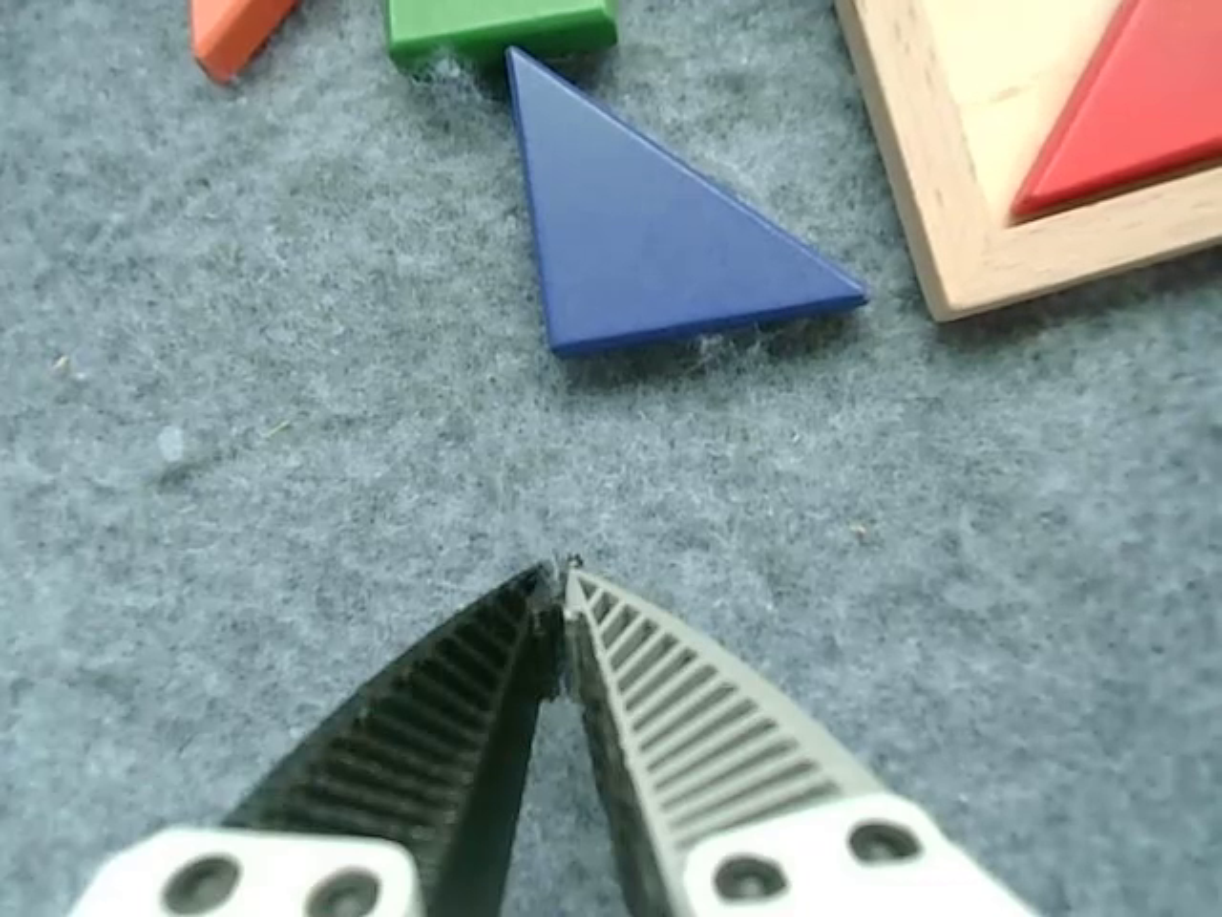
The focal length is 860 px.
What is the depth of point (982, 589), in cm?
12.9
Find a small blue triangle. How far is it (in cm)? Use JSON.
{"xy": [646, 253], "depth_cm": 12.6}
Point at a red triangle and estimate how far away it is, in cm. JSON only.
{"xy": [1142, 109], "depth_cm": 12.1}
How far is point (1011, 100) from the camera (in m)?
0.130
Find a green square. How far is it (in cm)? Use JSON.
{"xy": [478, 29], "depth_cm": 13.0}
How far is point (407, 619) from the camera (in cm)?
13.7
